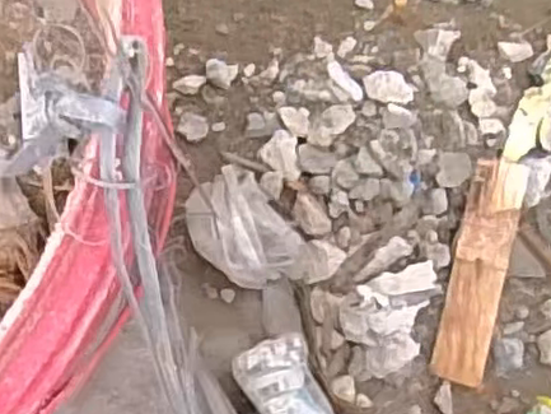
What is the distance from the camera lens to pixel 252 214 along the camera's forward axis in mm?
511

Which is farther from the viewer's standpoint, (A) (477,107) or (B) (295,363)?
(A) (477,107)

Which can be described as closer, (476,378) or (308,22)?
(476,378)

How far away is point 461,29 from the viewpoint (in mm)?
591

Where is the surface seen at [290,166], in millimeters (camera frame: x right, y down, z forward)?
(10, -28, 564)

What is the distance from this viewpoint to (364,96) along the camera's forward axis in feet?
1.842

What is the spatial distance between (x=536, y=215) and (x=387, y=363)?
0.488ft

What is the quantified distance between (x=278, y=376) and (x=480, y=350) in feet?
0.496

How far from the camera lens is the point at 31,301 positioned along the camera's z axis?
0.189 meters

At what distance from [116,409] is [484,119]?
31.5 centimetres

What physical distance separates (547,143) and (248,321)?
0.234 m

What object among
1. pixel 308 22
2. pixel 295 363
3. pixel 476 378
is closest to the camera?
pixel 295 363

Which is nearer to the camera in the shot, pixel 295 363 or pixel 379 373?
pixel 295 363

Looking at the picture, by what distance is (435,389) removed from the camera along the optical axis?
0.558m

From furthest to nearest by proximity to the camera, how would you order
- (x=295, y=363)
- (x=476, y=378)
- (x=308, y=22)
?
(x=308, y=22) > (x=476, y=378) > (x=295, y=363)

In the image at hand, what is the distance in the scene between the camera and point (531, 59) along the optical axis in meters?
0.597

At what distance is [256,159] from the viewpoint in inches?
23.21

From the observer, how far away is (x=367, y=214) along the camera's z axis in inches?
21.72

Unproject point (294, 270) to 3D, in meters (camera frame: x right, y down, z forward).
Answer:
(0.012, 0.040, 0.521)

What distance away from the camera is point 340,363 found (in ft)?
1.797

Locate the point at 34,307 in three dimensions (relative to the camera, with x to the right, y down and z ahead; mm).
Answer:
(-56, 24, 192)

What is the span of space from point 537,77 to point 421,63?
8.7 cm

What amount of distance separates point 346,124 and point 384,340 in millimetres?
145
